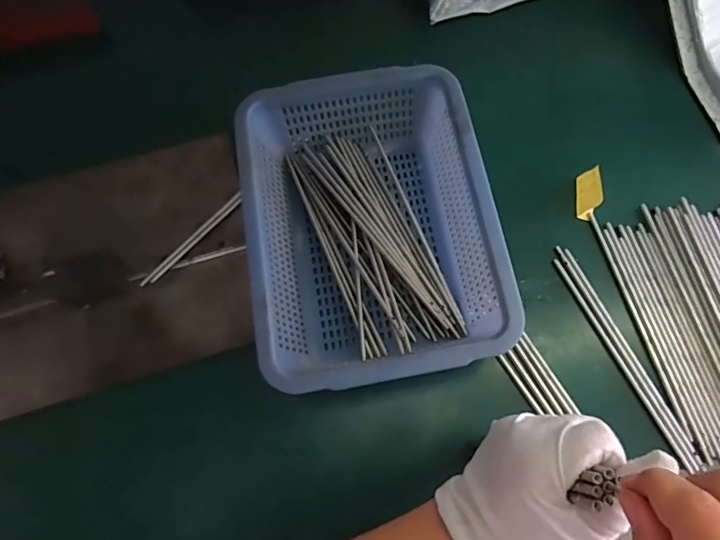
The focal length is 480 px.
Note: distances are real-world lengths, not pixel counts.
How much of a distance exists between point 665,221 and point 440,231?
0.25 m

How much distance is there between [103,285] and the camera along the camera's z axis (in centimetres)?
49.4

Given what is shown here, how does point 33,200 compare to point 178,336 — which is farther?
point 33,200

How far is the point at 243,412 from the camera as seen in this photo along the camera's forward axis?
488 millimetres

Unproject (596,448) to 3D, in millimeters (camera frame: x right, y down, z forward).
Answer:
(120, 91, 234)

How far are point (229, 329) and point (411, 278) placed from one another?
0.619 feet

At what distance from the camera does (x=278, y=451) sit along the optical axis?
47.9 centimetres

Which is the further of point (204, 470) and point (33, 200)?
point (33, 200)

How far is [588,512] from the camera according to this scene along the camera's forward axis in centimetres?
23.7

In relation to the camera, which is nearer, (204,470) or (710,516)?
(710,516)

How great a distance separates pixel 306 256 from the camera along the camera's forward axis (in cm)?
53.2

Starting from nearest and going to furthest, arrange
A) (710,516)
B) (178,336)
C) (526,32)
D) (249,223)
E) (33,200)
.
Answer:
(710,516) → (249,223) → (178,336) → (33,200) → (526,32)

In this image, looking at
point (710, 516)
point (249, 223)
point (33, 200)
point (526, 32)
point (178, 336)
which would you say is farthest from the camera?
point (526, 32)

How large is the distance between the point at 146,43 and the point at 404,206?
0.58m

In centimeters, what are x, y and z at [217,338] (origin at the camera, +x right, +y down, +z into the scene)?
(-14.0, 6.8, 48.3)

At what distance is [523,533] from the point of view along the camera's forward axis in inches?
9.78

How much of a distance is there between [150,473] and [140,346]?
127 mm

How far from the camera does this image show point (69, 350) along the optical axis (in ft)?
1.61

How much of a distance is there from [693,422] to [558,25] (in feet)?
1.83

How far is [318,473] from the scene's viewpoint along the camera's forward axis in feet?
1.54

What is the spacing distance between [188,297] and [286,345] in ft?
0.42

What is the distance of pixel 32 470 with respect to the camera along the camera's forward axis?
0.48 metres

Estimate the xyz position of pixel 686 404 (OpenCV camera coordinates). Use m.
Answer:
(0.320, 0.132, 0.447)
